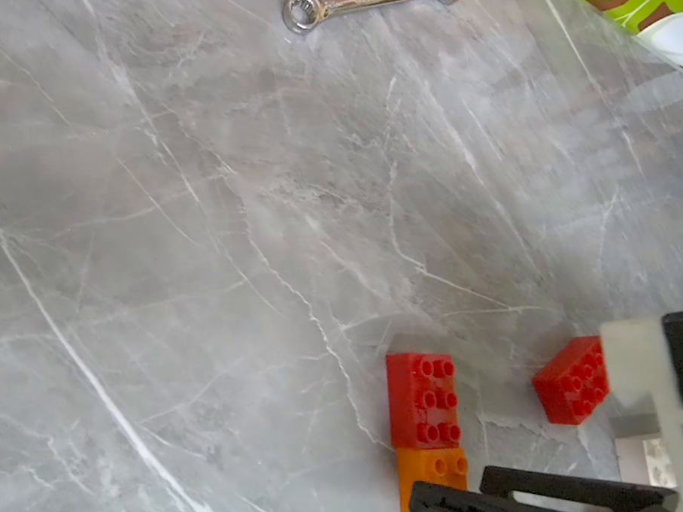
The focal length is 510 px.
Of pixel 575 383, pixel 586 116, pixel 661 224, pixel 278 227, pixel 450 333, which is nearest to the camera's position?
pixel 278 227

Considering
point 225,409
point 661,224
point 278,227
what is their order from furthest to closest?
point 661,224 > point 278,227 > point 225,409

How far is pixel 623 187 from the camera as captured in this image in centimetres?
52.1

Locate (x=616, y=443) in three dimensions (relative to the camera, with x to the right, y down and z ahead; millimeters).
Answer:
(193, 129, 430)

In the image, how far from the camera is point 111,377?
212 mm

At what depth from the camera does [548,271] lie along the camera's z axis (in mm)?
428

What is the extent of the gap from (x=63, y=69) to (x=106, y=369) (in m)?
0.139

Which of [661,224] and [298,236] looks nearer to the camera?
[298,236]

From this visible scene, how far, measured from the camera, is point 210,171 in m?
0.266

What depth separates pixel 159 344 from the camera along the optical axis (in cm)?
22.9

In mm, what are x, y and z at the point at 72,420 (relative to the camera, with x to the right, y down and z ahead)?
(-115, 67, 198)

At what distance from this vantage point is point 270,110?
30.0 cm

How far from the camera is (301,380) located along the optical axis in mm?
274

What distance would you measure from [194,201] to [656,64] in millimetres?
554

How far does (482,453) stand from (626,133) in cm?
34.7

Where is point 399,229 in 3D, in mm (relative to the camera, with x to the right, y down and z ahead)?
(33, -15, 343)

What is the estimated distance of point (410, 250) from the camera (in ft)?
1.131

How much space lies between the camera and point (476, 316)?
36.9cm

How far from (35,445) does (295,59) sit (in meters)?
0.250

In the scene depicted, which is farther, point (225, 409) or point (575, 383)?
point (575, 383)

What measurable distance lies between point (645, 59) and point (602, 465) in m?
0.397

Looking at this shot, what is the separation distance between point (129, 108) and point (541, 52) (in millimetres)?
381

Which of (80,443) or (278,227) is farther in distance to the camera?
(278,227)
